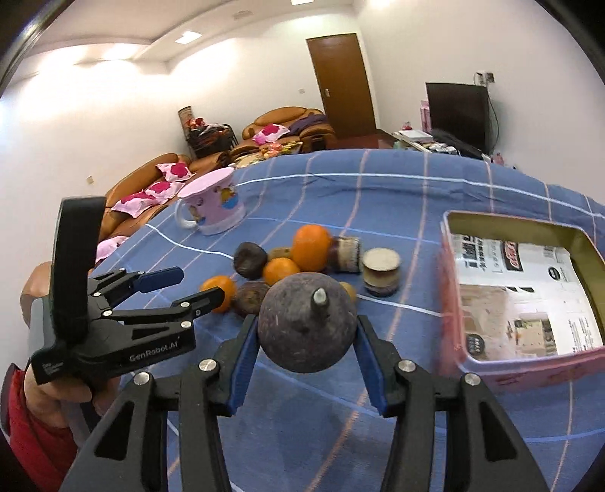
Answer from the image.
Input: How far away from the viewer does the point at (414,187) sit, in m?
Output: 0.257 meters
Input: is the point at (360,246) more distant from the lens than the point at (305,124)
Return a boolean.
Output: false
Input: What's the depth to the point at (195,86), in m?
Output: 3.070 meters
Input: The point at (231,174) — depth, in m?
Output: 0.331 meters
